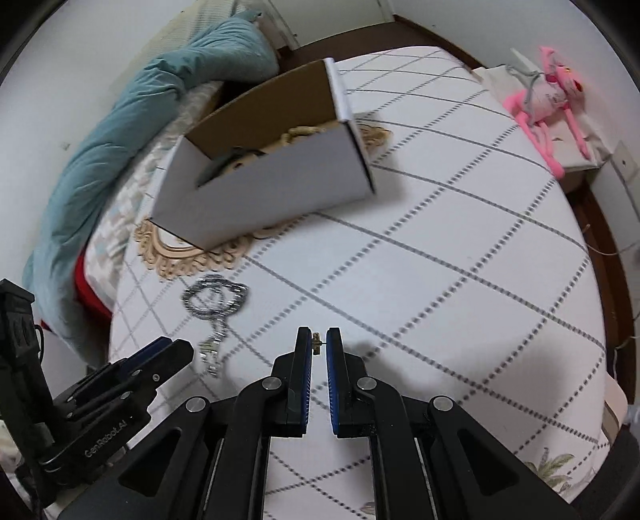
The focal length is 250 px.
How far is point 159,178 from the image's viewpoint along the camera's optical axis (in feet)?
1.225

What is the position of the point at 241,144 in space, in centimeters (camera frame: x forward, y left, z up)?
(24.3, 8.6, 14.4)

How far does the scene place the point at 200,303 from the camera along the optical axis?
21.3 cm

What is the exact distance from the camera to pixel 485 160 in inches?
5.76

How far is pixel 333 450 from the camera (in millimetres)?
127

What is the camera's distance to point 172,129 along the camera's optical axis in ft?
1.595

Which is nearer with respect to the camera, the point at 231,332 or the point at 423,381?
the point at 423,381

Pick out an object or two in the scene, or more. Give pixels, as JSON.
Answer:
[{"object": "small gold earring", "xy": [316, 344]}]

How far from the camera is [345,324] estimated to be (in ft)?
0.505

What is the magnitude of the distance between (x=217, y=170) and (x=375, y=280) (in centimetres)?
15.2

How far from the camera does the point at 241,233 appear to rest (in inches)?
8.34

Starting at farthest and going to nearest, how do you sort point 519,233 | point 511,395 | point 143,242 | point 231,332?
point 143,242
point 231,332
point 519,233
point 511,395

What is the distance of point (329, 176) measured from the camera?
0.505ft

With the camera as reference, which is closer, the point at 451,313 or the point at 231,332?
the point at 451,313

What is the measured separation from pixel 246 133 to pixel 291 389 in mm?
256

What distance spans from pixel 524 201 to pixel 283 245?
0.190 meters

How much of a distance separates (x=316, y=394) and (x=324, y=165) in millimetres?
145

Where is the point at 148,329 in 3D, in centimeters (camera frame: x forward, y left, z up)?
(23.9, 20.2, -6.9)
